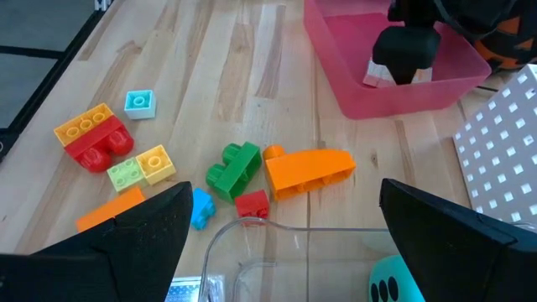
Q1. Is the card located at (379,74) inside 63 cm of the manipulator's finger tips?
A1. Yep.

